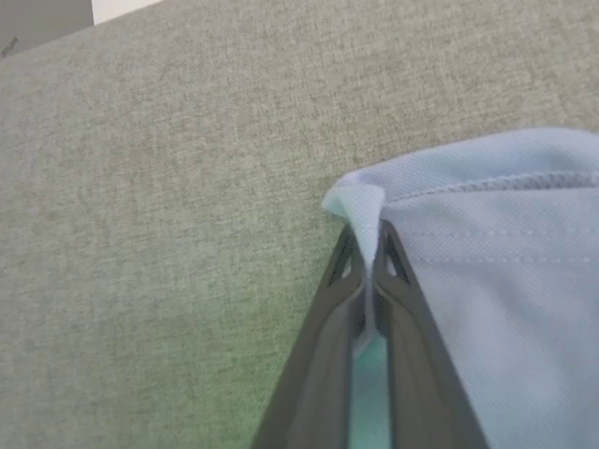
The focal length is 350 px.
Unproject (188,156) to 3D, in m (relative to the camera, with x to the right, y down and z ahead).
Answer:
(-0.033, -0.021, 0.111)

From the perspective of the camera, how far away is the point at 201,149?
0.111 m

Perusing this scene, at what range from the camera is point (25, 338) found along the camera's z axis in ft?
0.397

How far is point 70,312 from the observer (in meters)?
0.116

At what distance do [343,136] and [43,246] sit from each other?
0.325 feet

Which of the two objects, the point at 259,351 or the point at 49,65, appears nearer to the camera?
the point at 259,351

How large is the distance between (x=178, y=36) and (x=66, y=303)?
0.090 metres

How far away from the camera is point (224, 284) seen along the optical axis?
0.104 metres

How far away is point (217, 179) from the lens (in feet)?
0.356

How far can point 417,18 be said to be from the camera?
0.323 ft

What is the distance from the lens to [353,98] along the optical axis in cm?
10.1

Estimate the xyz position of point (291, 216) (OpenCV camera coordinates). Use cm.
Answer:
(-0.2, -0.3, 10.2)

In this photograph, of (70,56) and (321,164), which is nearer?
(321,164)

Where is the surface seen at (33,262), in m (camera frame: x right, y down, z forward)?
(-0.082, 0.012, 0.121)

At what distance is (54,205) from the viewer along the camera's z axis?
0.393 ft

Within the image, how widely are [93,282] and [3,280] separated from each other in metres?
0.034

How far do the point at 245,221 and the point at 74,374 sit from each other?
7.0 cm

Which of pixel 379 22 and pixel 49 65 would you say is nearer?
pixel 379 22

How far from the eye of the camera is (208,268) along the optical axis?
0.106m

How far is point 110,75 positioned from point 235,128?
0.048 m

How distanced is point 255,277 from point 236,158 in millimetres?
36
